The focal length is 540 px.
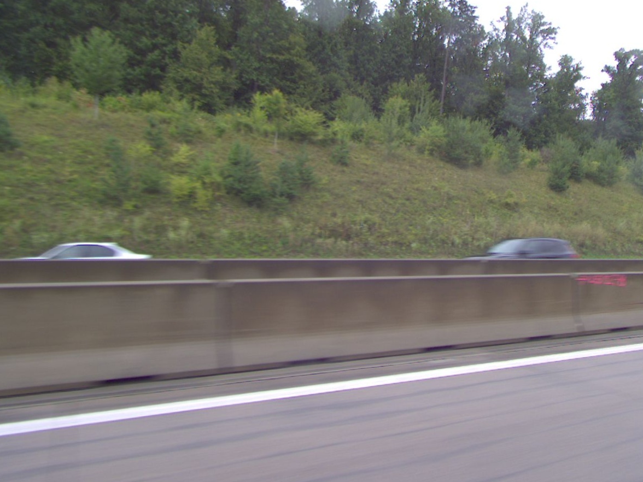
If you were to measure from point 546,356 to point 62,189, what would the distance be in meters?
28.4

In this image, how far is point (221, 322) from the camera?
6.47 m

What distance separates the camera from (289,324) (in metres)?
6.79

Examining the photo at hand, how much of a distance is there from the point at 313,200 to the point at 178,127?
10.4m

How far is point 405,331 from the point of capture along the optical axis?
7.42 m

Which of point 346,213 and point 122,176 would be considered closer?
point 122,176

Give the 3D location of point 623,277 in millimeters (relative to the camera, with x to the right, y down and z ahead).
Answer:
(5661, 670, 9510)

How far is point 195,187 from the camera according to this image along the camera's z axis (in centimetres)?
3157

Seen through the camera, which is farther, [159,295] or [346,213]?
[346,213]

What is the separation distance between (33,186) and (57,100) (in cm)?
1180

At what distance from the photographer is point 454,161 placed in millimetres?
49201

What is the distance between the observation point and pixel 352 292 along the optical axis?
23.4 ft

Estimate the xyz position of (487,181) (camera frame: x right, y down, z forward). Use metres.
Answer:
(15.13, -5.24, 47.41)

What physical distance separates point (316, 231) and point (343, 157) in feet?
35.1

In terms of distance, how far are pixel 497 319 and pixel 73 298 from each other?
5759 mm

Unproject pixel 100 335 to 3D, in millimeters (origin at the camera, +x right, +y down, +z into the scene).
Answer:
(-2277, 945, 5935)

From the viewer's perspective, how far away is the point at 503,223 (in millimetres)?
40256

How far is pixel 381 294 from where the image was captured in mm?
7385

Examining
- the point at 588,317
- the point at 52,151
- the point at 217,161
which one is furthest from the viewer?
the point at 217,161

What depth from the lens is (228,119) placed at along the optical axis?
4222 centimetres

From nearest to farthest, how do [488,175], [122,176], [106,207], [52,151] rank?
[106,207] < [122,176] < [52,151] < [488,175]

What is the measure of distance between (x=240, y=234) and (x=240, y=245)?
898 mm

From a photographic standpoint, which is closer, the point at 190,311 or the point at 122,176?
the point at 190,311
